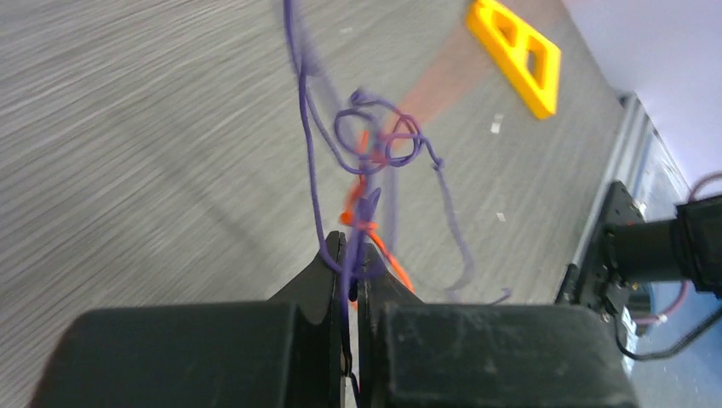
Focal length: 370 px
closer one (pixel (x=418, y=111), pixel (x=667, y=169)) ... pixel (x=418, y=111)
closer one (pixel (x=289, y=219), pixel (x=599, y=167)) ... pixel (x=289, y=219)
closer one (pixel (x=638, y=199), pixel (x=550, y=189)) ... pixel (x=550, y=189)
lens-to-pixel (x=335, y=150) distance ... 0.23 m
